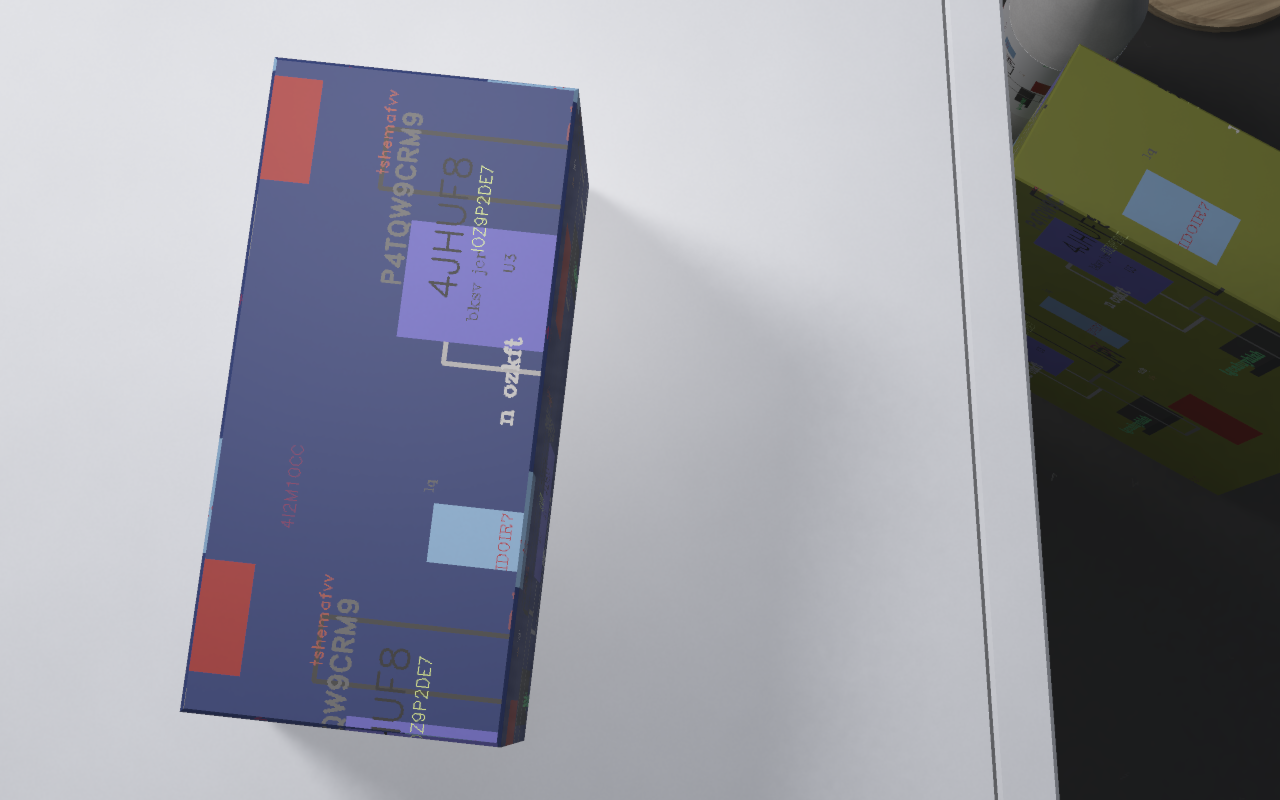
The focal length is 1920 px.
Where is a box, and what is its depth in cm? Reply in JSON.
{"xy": [393, 406], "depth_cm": 37.6}
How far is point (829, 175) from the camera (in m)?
0.461
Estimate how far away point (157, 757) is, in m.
0.439
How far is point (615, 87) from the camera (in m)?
0.464
